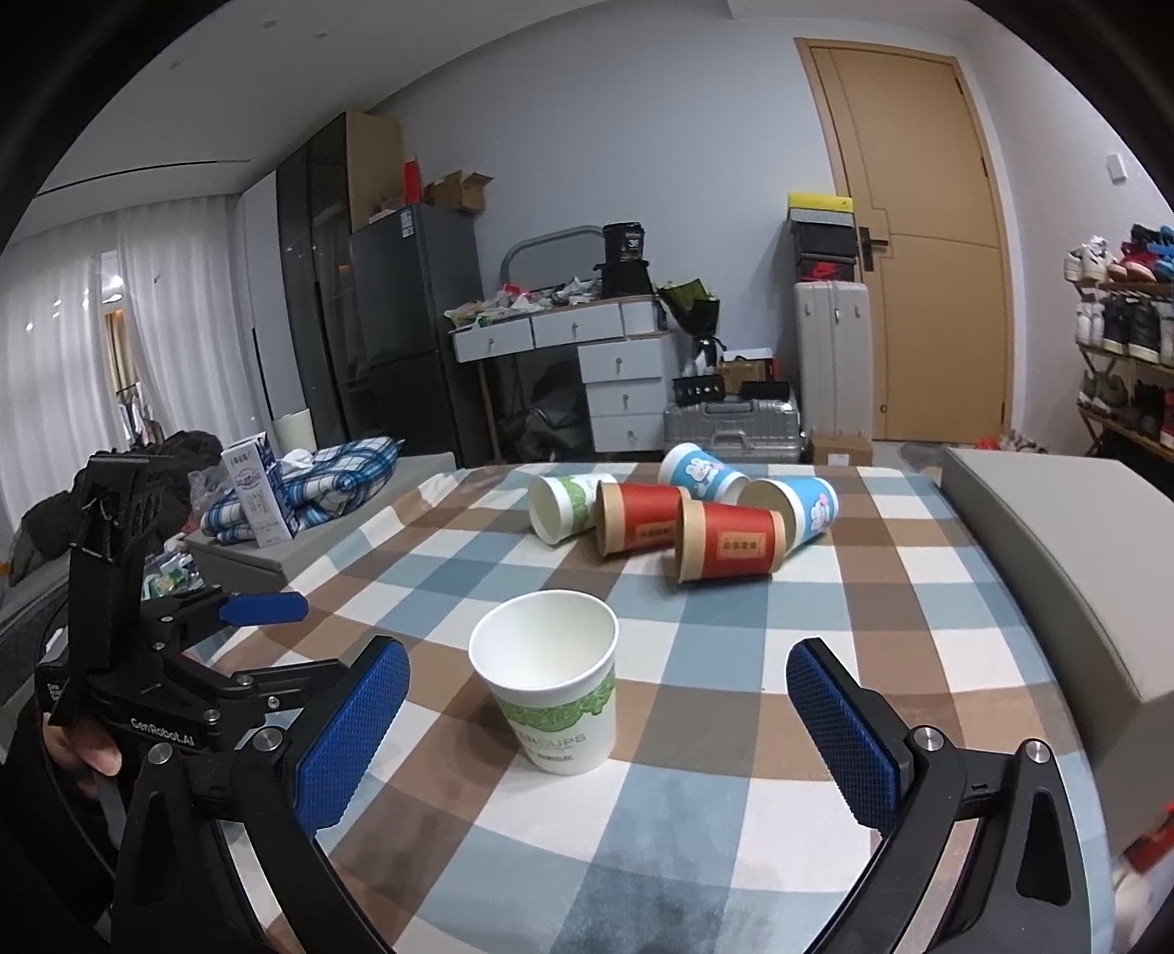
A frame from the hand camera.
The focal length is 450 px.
Can you estimate how wide the red cup @ (723, 541) actually is? 5.4cm
I'd like the distance from the camera to the red cup @ (723, 541). 32.6cm
How far back from the lens is the plaid cloth @ (715, 836)? 16.3cm
Compute the norm of the vector from the red cup @ (723, 541) to the plaid cloth @ (715, 836). 20.9cm
